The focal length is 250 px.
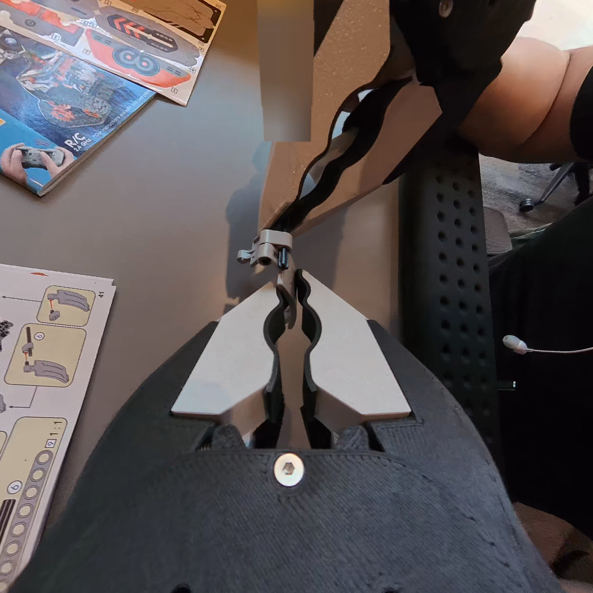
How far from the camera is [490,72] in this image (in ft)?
0.386

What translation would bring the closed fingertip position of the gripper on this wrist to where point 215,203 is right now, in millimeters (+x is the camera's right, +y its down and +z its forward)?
(-66, -63, 54)

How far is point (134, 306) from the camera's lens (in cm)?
17.5

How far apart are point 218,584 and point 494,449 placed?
26.8 centimetres

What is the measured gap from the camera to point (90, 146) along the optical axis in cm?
18.3

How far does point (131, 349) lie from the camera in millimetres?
169

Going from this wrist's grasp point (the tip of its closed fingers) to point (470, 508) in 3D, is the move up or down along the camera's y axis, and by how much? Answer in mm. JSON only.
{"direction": "down", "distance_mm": 55}

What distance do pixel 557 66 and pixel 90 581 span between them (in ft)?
1.412

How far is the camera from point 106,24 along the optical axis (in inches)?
8.12

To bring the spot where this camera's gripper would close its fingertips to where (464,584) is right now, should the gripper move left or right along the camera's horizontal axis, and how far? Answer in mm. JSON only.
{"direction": "right", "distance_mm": 26}

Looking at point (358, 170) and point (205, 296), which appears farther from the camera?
point (205, 296)

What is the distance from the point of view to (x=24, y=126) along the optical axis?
172 millimetres

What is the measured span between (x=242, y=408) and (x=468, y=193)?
1.057ft

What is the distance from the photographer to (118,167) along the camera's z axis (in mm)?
189

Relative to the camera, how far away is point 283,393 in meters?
0.192

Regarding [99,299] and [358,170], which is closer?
[358,170]

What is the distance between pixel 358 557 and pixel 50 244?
0.230m

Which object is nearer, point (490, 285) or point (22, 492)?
point (22, 492)

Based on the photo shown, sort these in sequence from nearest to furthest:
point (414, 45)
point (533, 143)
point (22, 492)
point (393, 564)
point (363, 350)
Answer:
point (393, 564)
point (363, 350)
point (414, 45)
point (22, 492)
point (533, 143)

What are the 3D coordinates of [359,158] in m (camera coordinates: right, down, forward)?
(0.030, -0.066, 0.119)

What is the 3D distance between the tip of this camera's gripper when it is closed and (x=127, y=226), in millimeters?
133

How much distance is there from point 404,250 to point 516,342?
13.2 cm

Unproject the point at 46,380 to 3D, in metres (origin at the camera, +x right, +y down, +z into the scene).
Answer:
(-0.152, 0.051, 0.152)

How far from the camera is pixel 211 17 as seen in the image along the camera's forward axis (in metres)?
0.239

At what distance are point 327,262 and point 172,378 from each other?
0.175 meters

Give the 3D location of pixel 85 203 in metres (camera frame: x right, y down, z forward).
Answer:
(-0.151, -0.066, 0.178)

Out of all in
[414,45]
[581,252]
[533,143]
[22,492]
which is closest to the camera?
[414,45]
